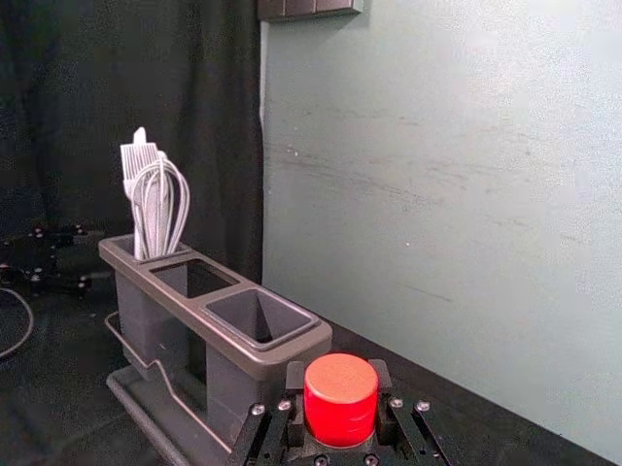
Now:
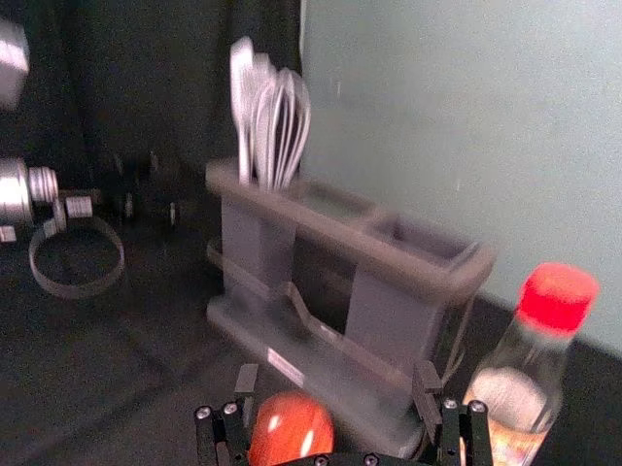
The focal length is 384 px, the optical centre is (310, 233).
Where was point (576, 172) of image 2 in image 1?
[514, 232]
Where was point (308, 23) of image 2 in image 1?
[268, 94]
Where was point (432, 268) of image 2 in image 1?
[249, 348]
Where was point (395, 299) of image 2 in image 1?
[234, 377]
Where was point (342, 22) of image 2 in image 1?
[297, 93]
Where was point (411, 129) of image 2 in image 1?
[362, 190]
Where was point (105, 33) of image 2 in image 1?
[70, 107]
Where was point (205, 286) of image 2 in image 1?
[120, 354]
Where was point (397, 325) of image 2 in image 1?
[239, 404]
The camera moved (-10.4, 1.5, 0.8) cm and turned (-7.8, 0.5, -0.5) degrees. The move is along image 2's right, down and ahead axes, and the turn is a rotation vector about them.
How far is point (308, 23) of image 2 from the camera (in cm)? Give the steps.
Same point in image 1: (268, 94)
Lens distortion: small
With the camera's turn undone = (268, 94) rotated by (7.8, -0.5, 0.5) degrees = (263, 31)
Disparity in x = 263 - 308 = -45 px
Pixels from centre = 263 - 310 = -47 px
Depth = (focal length * move right - pixels from centre * move ahead) / disparity = (384 * (-10.4) - (-47) * 0.8) / (-45) = (-3993.6 - (-37.6)) / (-45) = -3956 / (-45) = 87.9 cm
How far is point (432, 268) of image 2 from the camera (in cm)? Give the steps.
Same point in image 1: (249, 348)
Lens distortion: small
With the camera's turn undone = (249, 348) rotated by (7.8, -0.5, 0.5) degrees = (247, 293)
Disparity in x = 247 - 432 = -185 px
Pixels from centre = 247 - 310 = -63 px
Depth = (focal length * move right - pixels from centre * move ahead) / disparity = (384 * (-10.4) - (-63) * 0.8) / (-185) = (-3993.6 - (-50.4)) / (-185) = -3943.2 / (-185) = 21.3 cm
